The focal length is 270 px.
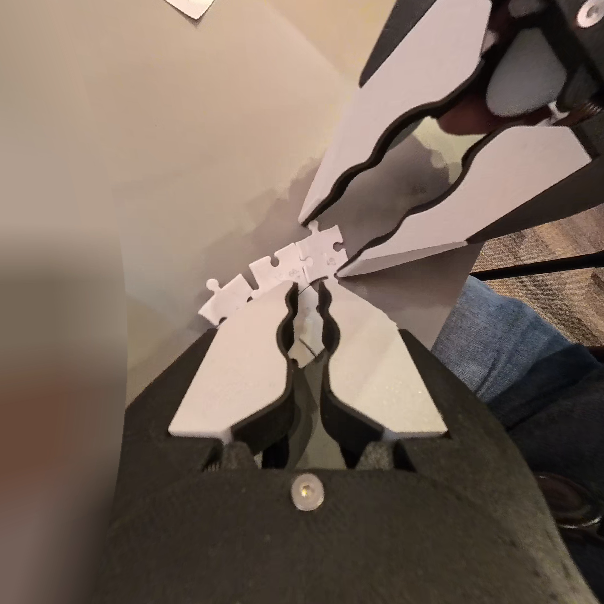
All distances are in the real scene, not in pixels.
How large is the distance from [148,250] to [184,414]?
9.2 cm

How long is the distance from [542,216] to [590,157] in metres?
0.020

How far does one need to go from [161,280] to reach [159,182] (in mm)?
48

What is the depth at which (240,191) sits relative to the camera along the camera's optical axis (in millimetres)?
144

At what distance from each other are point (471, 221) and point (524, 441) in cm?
16.7

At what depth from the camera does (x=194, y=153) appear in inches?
5.48

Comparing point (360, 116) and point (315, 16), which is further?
point (315, 16)

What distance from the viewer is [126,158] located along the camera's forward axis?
5.09 inches

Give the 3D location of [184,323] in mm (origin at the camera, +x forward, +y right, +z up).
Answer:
(131, -57, -10)

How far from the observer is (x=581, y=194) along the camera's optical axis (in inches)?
3.42

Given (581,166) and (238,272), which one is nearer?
(581,166)

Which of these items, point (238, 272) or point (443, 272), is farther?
point (443, 272)

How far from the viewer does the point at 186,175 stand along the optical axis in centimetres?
13.7

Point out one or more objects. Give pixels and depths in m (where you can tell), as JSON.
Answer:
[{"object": "wood-patterned floor", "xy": [561, 254]}, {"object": "grey desk", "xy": [196, 140], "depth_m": 0.140}]

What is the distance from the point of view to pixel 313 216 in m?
0.144

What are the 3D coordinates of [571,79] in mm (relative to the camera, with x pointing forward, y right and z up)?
(81, 82, 68)

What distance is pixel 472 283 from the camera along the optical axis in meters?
0.274

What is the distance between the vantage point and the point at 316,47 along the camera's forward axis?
0.165 m
